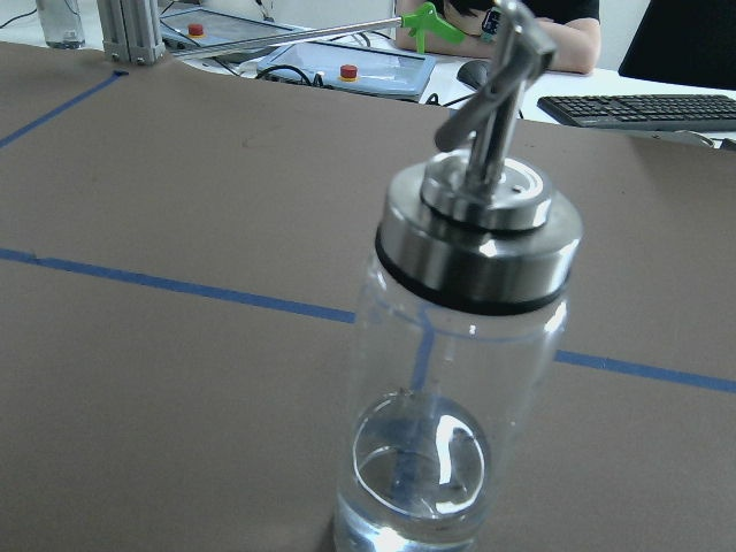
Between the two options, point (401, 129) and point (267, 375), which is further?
point (401, 129)

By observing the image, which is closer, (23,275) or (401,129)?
(23,275)

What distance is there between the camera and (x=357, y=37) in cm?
117.5

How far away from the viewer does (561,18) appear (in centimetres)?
121.1

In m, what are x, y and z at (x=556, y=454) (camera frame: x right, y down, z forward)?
(0.096, 0.093, 0.275)

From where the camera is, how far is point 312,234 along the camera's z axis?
413 mm

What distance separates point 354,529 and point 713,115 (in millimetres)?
1079

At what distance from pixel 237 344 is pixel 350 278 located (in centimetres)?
9.6

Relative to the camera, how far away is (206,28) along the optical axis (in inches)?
43.12

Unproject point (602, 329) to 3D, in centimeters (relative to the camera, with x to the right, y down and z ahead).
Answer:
(15.6, 3.7, 35.6)

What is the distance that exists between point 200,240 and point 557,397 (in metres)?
0.266

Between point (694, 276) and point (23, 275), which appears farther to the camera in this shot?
point (694, 276)

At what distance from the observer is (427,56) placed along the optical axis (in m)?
1.060

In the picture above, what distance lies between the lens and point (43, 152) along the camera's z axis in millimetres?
475

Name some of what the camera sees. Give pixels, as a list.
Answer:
- clear bottle (461, 381)
- little clear sauce (414, 489)

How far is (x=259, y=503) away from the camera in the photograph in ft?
0.785

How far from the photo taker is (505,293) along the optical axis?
12.3 cm

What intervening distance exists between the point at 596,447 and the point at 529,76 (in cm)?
22.9
